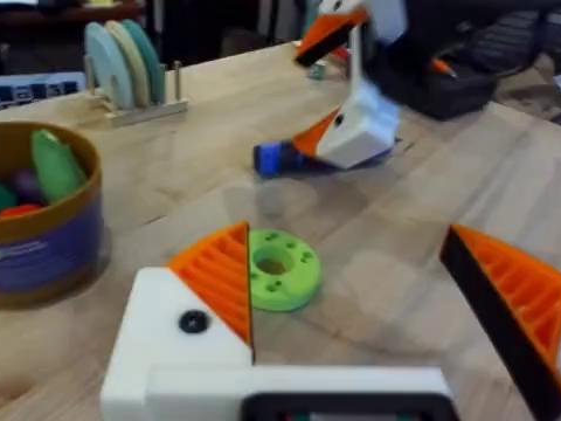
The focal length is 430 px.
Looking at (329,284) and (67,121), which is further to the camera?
(67,121)

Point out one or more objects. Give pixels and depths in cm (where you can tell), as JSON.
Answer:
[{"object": "bright-green ring disc", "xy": [277, 268]}, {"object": "disc rack", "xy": [124, 70], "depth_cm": 53.3}, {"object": "bucket", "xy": [8, 253], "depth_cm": 27.6}, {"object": "blue screwdriver", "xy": [277, 157], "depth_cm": 51.7}]

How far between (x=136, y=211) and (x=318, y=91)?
46.9cm

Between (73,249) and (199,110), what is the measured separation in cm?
39.2

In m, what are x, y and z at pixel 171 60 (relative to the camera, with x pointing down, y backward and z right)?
(-0.980, -2.744, -0.715)

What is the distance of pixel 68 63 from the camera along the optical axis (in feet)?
4.747

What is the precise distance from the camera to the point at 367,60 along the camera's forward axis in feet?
1.044

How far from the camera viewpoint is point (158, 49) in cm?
282.7

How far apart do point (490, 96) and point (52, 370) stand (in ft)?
2.798

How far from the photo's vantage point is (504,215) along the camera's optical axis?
55.1 cm

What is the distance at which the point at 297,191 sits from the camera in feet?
1.698

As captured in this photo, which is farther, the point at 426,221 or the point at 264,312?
the point at 426,221

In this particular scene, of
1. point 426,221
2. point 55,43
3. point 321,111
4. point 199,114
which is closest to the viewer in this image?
point 426,221

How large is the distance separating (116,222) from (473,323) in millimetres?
351

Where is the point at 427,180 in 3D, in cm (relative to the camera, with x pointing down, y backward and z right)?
(-4.0, -59.0, 19.7)

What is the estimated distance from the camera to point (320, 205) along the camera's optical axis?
0.503m

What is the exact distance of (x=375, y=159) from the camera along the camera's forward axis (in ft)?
2.010

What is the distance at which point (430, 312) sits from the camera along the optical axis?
15.55 inches
